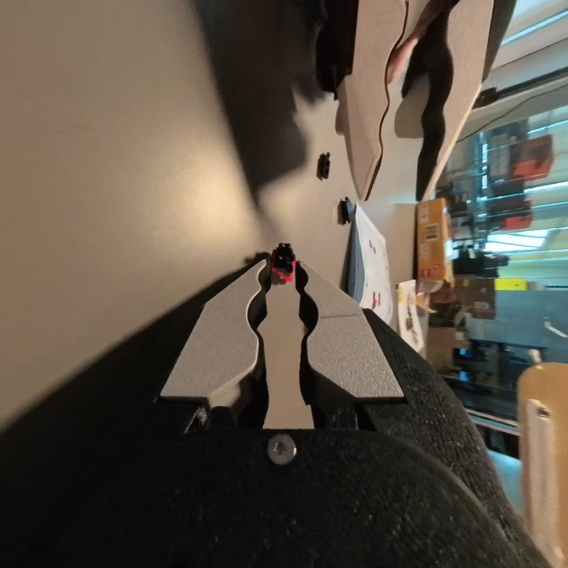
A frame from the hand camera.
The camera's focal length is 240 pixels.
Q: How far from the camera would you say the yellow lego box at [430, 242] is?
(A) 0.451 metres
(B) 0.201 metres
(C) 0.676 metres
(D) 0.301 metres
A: A
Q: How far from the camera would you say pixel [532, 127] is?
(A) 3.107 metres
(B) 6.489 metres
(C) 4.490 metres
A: A
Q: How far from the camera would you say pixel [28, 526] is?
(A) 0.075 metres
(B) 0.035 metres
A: A
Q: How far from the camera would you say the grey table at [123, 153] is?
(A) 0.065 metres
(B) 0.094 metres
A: B
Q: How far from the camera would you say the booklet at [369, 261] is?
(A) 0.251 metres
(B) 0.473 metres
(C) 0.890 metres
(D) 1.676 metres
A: A
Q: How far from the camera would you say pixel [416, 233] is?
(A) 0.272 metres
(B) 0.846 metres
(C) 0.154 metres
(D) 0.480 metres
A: D
